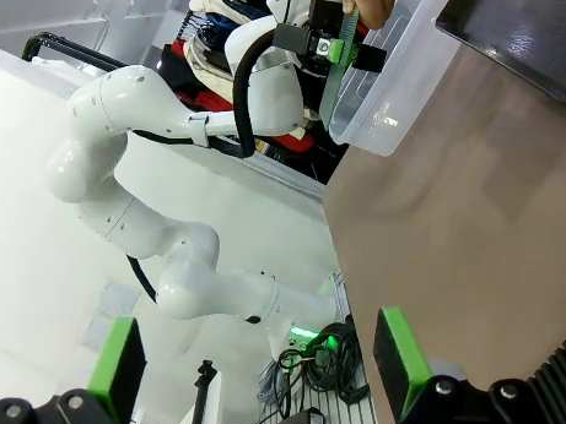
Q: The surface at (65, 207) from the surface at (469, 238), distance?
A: around 196.8 centimeters
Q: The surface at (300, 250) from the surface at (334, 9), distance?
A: around 164.7 centimeters
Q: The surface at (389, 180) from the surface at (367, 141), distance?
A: around 7.5 centimeters
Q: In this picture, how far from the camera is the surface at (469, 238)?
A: around 46.4 centimeters
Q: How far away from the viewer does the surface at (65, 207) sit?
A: around 197.4 centimeters
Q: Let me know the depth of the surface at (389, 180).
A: around 72.4 centimeters
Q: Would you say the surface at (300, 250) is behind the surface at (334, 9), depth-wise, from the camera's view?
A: yes
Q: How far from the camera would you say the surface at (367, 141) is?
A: around 72.2 centimeters
